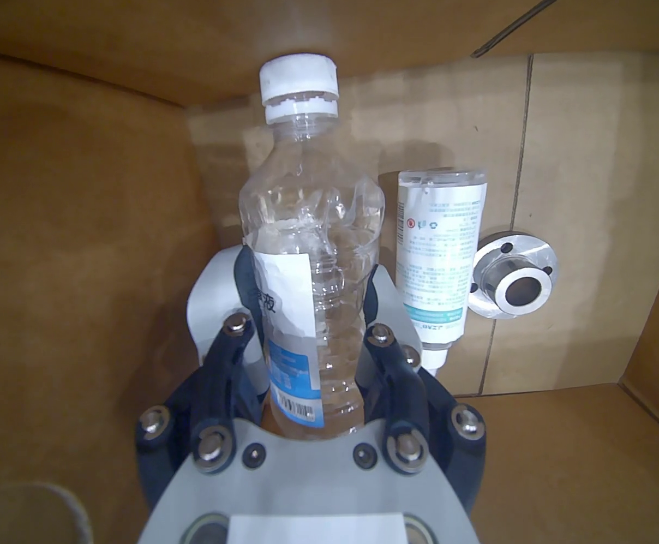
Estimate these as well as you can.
### The spot at pixel x=390, y=377 or the spot at pixel x=537, y=372: which one is nearer the camera?
a) the spot at pixel x=390, y=377
b) the spot at pixel x=537, y=372
a)

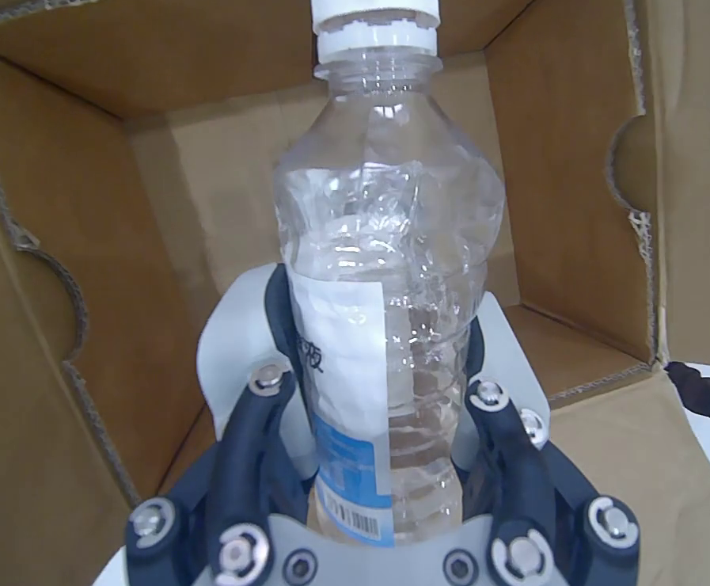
### The spot at pixel x=606, y=266 or the spot at pixel x=328, y=413: which one is nearer the camera?
a) the spot at pixel x=328, y=413
b) the spot at pixel x=606, y=266
a)

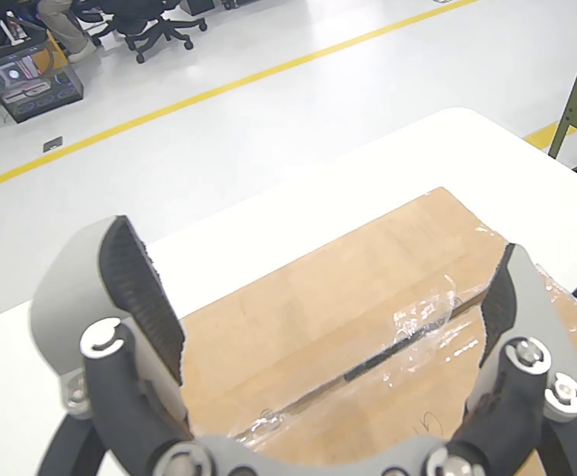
### The spot at pixel x=349, y=117 or the spot at pixel x=354, y=308: which one is nearer the camera?
a) the spot at pixel x=354, y=308
b) the spot at pixel x=349, y=117
a)

